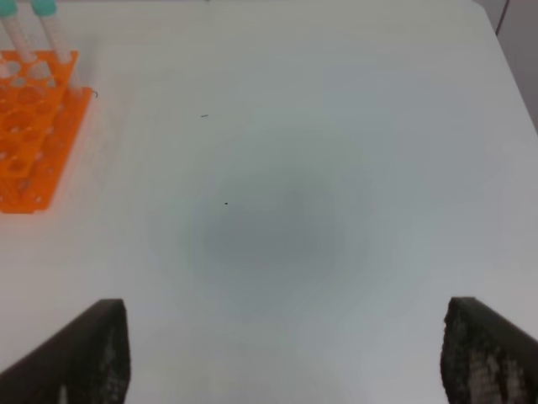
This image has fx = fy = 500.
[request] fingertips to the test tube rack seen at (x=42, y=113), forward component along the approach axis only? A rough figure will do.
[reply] 37 cm
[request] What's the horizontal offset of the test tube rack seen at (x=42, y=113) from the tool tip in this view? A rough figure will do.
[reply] 21 cm to the left
